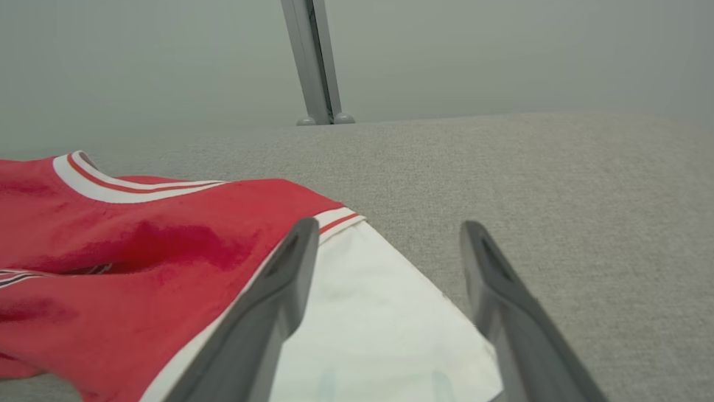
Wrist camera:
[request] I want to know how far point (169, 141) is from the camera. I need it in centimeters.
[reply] 40 centimeters
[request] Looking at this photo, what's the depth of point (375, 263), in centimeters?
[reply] 20 centimeters
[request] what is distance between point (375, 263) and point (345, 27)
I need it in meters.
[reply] 0.51 meters
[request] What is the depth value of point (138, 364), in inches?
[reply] 6 inches
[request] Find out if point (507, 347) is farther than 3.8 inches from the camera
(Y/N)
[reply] N
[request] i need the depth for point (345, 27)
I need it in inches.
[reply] 23 inches
